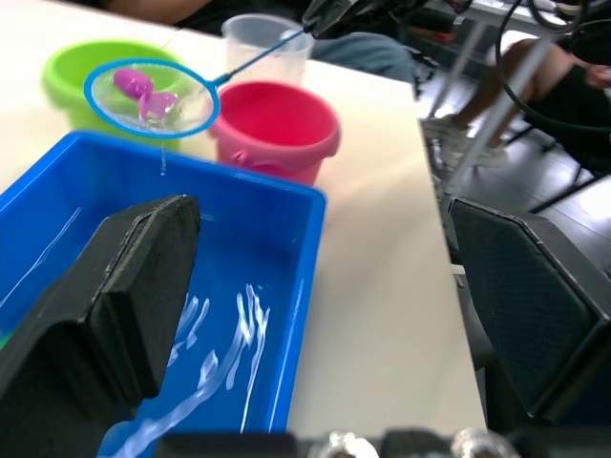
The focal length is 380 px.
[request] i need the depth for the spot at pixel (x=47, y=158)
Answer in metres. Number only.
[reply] 0.247
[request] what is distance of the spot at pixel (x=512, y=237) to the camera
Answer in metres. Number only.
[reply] 0.072
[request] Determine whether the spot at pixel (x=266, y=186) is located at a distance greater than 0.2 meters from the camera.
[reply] yes
